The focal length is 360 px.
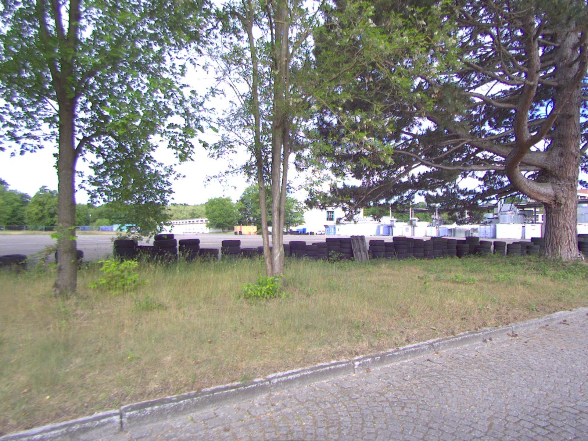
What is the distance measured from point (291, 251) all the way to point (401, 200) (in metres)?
8.24

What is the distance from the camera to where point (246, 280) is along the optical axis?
25.0 feet

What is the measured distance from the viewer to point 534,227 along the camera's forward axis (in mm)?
69303

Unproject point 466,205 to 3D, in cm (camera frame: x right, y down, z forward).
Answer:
(979, -81, 2046)

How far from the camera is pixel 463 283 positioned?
7.78 m

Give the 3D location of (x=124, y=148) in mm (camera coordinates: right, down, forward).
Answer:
(-3432, -1409, 7351)

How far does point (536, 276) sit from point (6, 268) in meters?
12.8

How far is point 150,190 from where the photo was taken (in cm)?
967

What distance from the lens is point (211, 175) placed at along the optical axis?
8.12m

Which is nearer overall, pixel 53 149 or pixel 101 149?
pixel 53 149

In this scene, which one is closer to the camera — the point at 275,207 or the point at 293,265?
the point at 275,207

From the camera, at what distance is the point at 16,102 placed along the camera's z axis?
554cm

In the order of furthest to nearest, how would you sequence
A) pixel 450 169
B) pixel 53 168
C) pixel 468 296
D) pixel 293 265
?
pixel 450 169 > pixel 293 265 > pixel 468 296 > pixel 53 168

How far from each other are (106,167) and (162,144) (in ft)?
11.3

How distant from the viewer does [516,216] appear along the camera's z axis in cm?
7290

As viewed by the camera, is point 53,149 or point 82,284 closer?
point 53,149

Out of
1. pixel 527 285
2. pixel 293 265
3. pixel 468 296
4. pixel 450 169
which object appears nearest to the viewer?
pixel 468 296

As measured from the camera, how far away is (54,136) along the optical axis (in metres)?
6.01

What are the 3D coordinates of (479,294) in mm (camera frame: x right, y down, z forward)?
(3392, 1313, 6616)

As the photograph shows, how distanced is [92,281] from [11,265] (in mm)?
2825

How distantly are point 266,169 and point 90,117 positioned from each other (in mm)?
3420

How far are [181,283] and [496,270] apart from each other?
8.53 metres

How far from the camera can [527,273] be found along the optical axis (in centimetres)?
954
